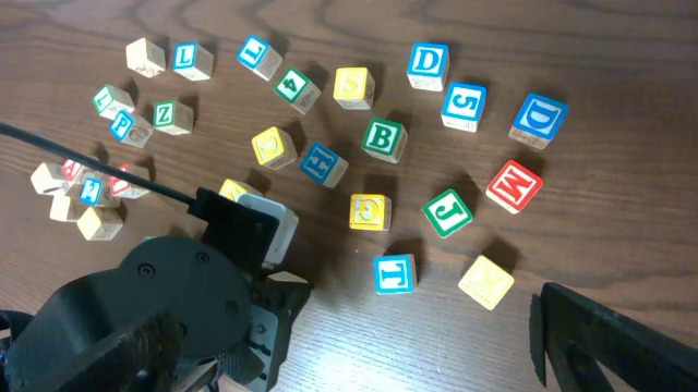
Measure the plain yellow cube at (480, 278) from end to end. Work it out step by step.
Actual size ≈ 3.1 cm
Opposite edges: (468, 269), (503, 295)
Size in pixels = √((503 - 468)² + (295 - 269)²) = 44 px
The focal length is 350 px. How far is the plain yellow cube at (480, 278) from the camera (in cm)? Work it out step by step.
Distance = focal length · actual size / size in pixels = 350 · 3.1 / 44 = 24.7 cm
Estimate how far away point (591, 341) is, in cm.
7.3
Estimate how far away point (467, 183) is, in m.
0.310
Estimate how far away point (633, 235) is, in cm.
26.6
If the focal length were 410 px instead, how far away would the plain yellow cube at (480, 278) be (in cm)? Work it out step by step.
Distance = focal length · actual size / size in pixels = 410 · 3.1 / 44 = 28.9 cm
